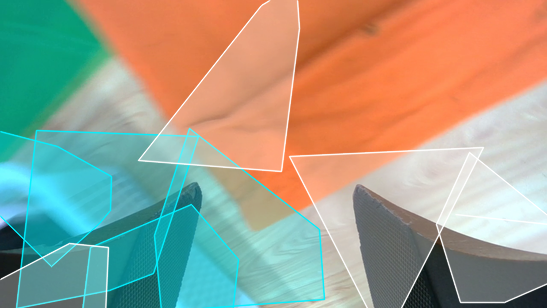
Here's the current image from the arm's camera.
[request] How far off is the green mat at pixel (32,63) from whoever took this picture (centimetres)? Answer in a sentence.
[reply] The picture puts the green mat at pixel (32,63) at a depth of 27.4 cm.
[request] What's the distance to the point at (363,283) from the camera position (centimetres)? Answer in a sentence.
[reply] The point at (363,283) appears at a camera distance of 31.5 cm.
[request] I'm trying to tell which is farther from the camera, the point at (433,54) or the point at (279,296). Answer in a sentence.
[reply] Looking at the point at (433,54) and the point at (279,296), the one further back is the point at (279,296).
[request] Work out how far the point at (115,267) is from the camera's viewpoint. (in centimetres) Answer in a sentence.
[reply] In this image, the depth of the point at (115,267) is roughly 7.2 cm.
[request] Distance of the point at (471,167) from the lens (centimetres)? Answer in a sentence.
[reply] From the lens, the point at (471,167) is about 25.4 cm away.
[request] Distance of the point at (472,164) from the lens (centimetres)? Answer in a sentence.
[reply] Looking through the camera, the point at (472,164) is about 25.4 cm away.
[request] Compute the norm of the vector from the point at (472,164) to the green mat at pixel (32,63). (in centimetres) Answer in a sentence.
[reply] The point at (472,164) and the green mat at pixel (32,63) sit about 43.7 cm from each other.
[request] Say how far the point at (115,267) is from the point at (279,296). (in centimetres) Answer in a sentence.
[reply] The actual distance between the point at (115,267) and the point at (279,296) is close to 30.4 cm.
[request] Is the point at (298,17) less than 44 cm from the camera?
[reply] Yep.
